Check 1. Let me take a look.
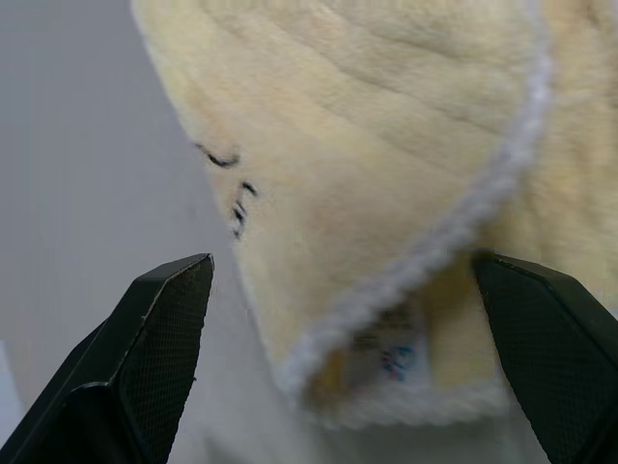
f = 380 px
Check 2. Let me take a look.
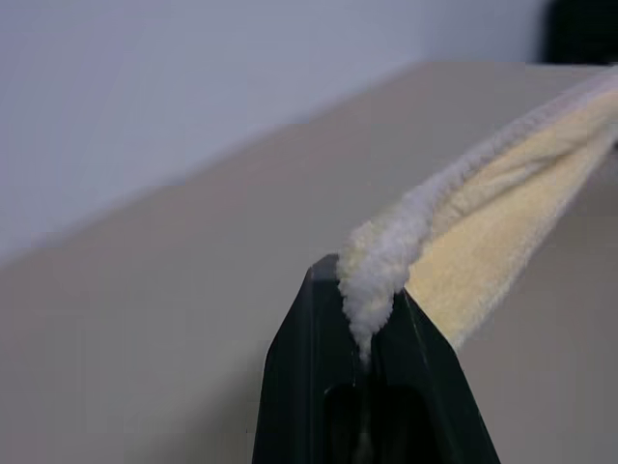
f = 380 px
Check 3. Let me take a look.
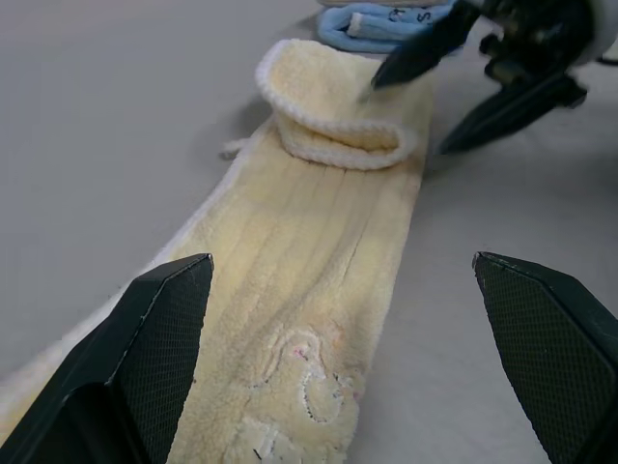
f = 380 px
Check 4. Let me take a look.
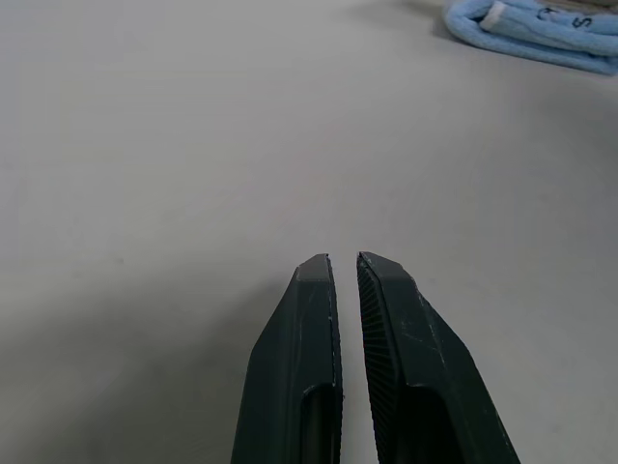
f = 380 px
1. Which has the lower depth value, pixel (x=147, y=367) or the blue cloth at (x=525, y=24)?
pixel (x=147, y=367)
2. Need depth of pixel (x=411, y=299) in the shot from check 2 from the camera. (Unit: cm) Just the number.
7.0
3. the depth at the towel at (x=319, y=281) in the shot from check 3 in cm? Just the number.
17.7
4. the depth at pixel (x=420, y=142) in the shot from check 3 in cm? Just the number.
25.9
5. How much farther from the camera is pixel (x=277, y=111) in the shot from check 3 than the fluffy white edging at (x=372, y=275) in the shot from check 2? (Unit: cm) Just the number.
17.6
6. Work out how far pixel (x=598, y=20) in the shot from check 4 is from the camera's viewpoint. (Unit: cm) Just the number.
32.1
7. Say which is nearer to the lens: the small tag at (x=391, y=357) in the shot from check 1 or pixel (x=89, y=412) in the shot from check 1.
pixel (x=89, y=412) in the shot from check 1
